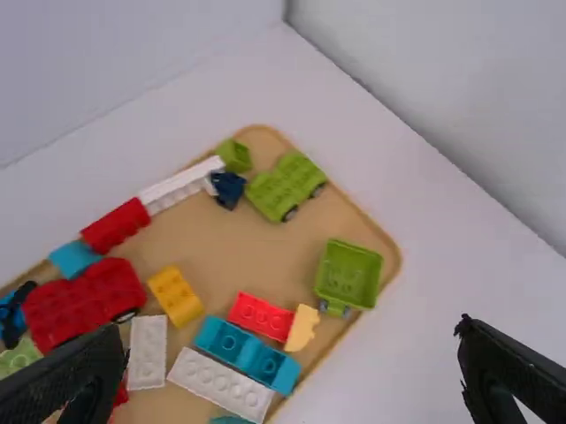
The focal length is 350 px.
[request] How far away from the viewer does point (167, 220) sit? In inches, please. Digits only.
[reply] 15.5
[request] Range to point (542, 118)? In inches, please. Digits only.
[reply] 16.2
[request] Looking at this photo, is point (328, 226) or point (367, 24) farther from where the picture was taken?
[reply] point (367, 24)
[request] Please verify whether the lens is less than 40in from point (493, 144). (Y/N)
[reply] Y.
[request] Camera-to-point (159, 178) range? In inches, please. Digits only.
[reply] 16.4
[request] what is distance of point (371, 239) to the camera
In inches, please. Digits only.
[reply] 16.8
